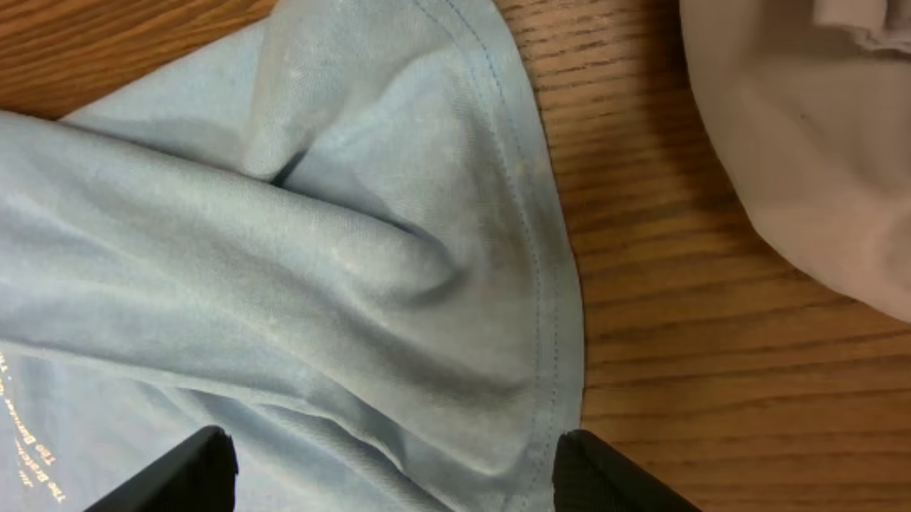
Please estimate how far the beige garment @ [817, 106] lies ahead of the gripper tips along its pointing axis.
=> 3.5 cm
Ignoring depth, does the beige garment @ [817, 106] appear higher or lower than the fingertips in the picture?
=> higher
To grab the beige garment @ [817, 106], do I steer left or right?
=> right
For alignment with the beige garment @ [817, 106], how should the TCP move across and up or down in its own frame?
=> right by 8.1 cm, up by 5.5 cm
